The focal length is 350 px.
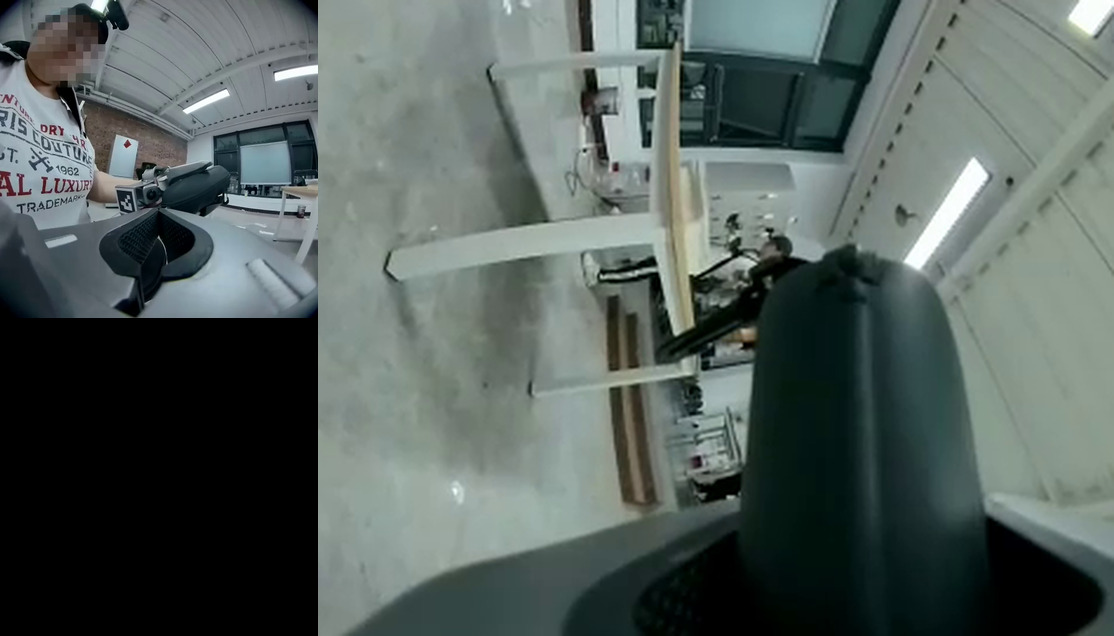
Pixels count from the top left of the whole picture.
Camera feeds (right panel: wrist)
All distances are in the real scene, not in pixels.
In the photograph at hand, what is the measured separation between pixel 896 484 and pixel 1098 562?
0.047 m

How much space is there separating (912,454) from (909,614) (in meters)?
0.034

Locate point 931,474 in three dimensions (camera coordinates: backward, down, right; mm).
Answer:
(-63, 36, 44)

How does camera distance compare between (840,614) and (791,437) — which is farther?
(791,437)

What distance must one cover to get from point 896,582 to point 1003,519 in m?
0.035

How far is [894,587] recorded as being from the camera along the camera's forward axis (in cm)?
5.4

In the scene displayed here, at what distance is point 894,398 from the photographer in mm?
72

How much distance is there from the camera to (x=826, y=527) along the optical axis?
0.212ft

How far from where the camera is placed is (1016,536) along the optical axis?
0.174ft

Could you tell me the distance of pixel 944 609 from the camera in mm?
50

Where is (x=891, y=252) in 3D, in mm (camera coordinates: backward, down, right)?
(-3349, -717, 1791)

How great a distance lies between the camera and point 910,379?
0.073 metres

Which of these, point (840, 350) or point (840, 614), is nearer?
point (840, 614)

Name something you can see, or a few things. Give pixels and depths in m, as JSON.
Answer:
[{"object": "case", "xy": [861, 522], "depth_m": 0.062}]

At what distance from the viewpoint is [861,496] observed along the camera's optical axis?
64 millimetres

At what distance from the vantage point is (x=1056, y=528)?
47mm
